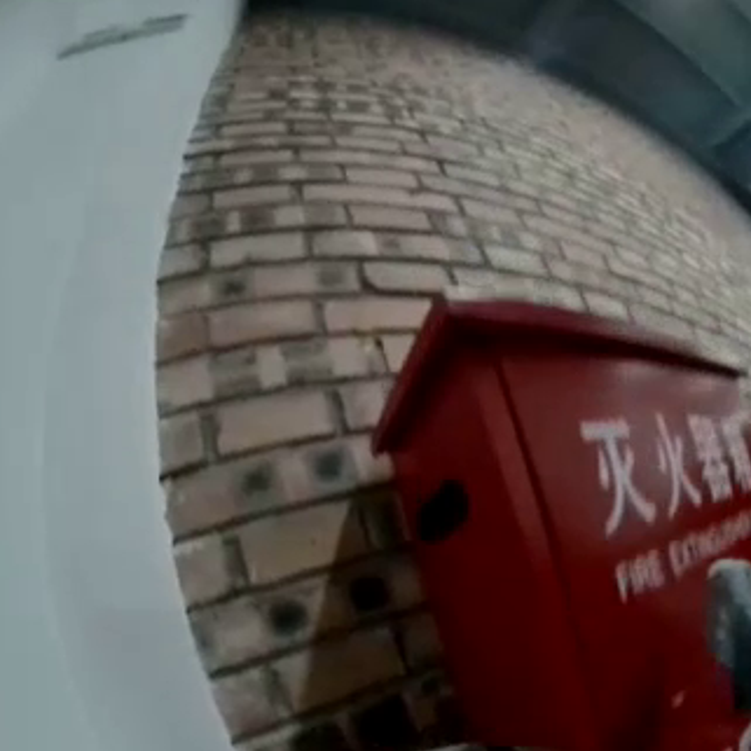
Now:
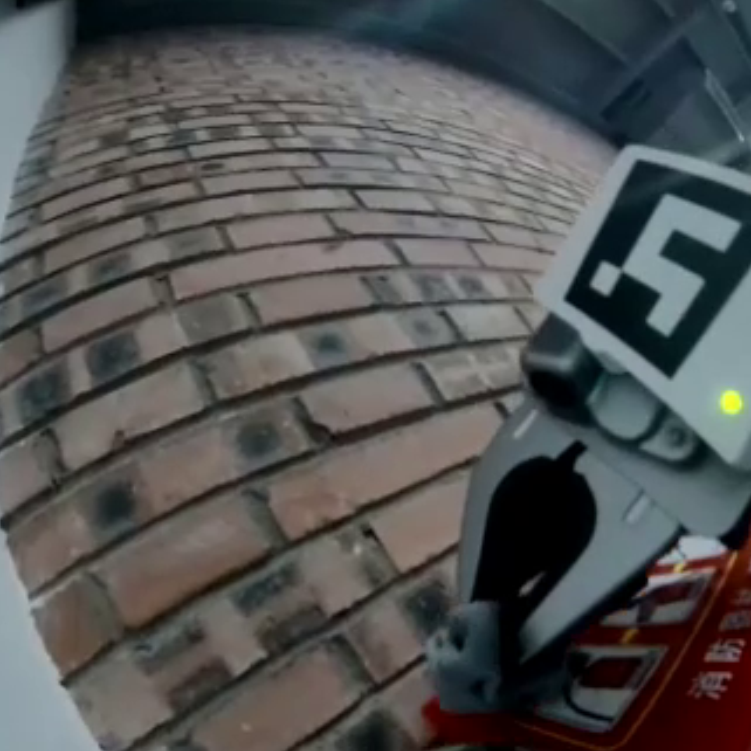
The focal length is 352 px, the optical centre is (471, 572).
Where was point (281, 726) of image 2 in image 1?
[275, 430]
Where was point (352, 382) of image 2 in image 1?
[398, 271]
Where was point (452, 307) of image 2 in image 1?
[488, 249]
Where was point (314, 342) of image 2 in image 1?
[381, 245]
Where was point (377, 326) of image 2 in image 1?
[427, 246]
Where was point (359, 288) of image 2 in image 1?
[421, 224]
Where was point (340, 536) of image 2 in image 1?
[359, 343]
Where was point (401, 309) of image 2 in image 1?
[447, 241]
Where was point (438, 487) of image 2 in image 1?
hidden
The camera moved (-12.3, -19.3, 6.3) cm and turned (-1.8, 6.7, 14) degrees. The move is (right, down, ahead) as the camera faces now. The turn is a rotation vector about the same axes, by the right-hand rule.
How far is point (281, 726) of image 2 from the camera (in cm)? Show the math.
Same point in image 1: (275, 430)
Lens distortion: too large to triangulate
Estimated depth: about 20.6 cm
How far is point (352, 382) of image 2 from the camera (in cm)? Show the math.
Same point in image 1: (398, 271)
Lens distortion: too large to triangulate
Estimated depth: about 26.9 cm
